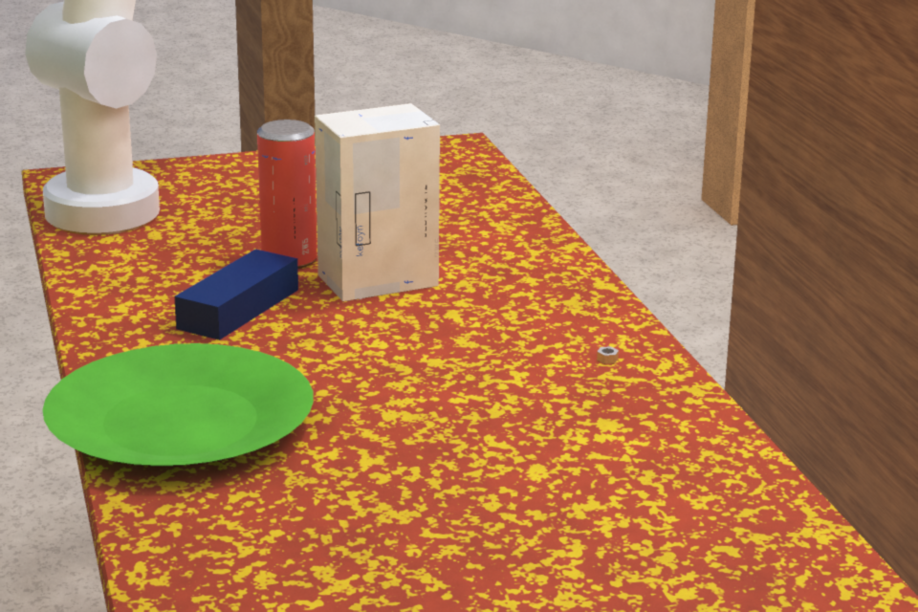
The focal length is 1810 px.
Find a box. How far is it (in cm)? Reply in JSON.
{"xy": [378, 201], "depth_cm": 162.5}
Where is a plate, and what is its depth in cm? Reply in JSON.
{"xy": [178, 404], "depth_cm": 145.2}
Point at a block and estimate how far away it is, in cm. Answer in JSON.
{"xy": [236, 294], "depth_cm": 158.5}
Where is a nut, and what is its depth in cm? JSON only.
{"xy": [607, 355], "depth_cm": 153.4}
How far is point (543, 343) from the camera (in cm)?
157.3
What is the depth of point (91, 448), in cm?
135.4
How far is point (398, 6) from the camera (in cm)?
498.1
